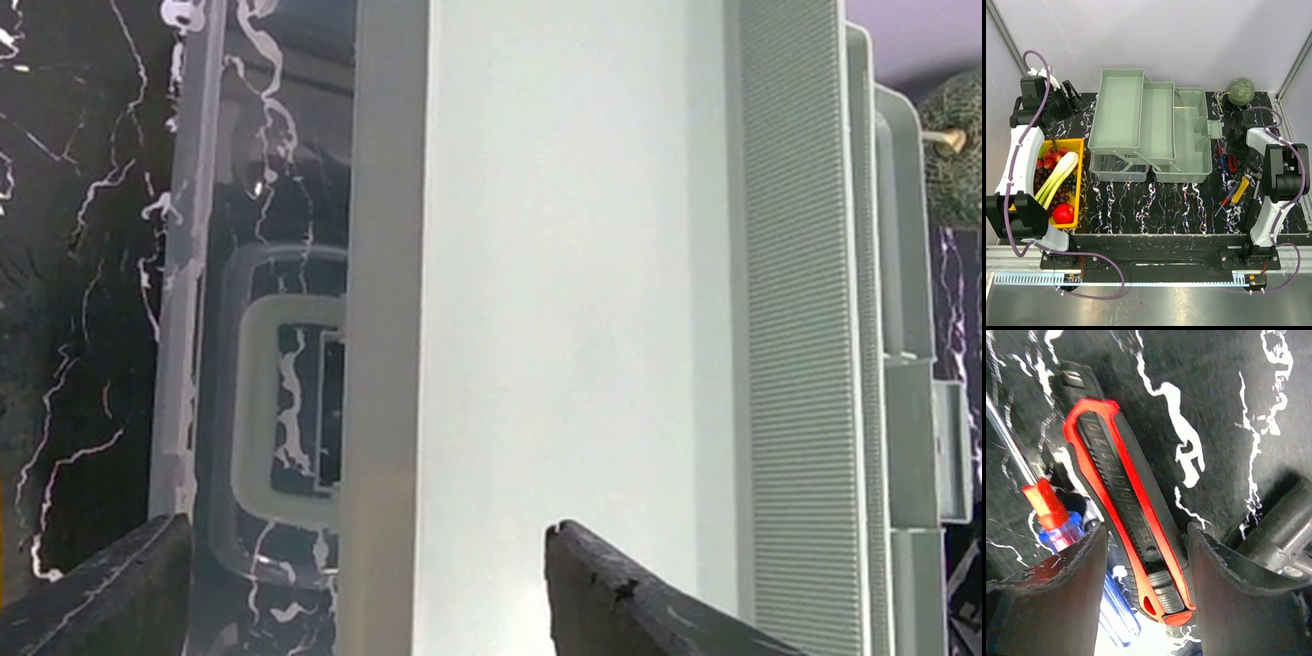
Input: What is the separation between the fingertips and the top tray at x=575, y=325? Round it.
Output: 0.15 meters
